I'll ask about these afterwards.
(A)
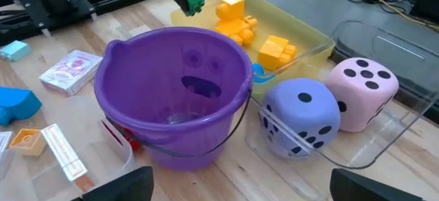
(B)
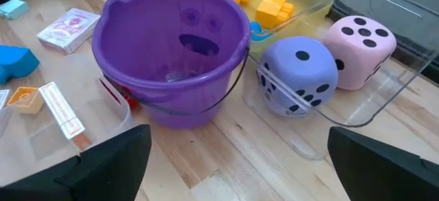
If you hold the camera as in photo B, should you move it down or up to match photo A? up
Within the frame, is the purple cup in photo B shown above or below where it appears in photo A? above
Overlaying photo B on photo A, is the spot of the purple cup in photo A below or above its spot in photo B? below
